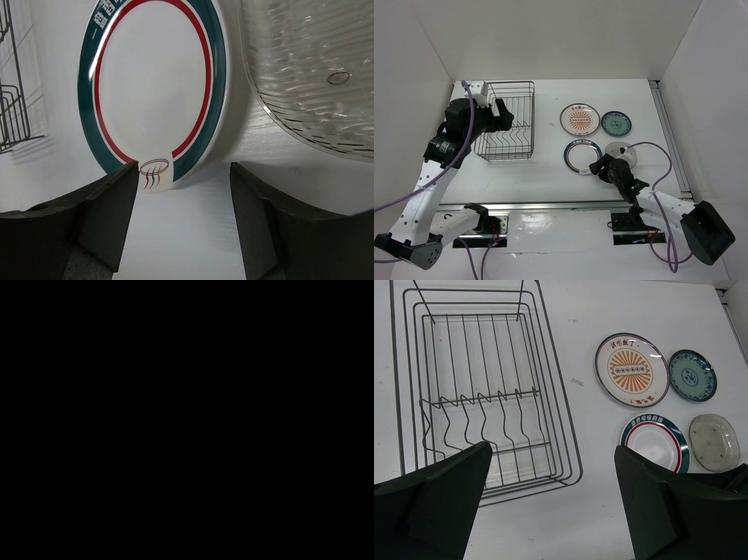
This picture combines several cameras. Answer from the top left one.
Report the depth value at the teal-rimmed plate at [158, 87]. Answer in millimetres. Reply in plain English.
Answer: Seen from the camera, the teal-rimmed plate at [158, 87] lies at a depth of 189 mm.
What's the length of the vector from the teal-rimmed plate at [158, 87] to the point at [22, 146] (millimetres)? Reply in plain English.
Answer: Going straight from the teal-rimmed plate at [158, 87] to the point at [22, 146] covers 374 mm.
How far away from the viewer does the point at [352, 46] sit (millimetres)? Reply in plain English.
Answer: From the viewpoint of this photo, the point at [352, 46] is 106 mm away.
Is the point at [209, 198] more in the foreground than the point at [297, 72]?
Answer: No
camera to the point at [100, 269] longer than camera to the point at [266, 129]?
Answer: No
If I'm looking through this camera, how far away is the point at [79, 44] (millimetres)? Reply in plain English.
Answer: The camera sees the point at [79, 44] at a depth of 266 mm.
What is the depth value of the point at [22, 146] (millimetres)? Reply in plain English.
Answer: In this image, the depth of the point at [22, 146] is roughly 421 mm.
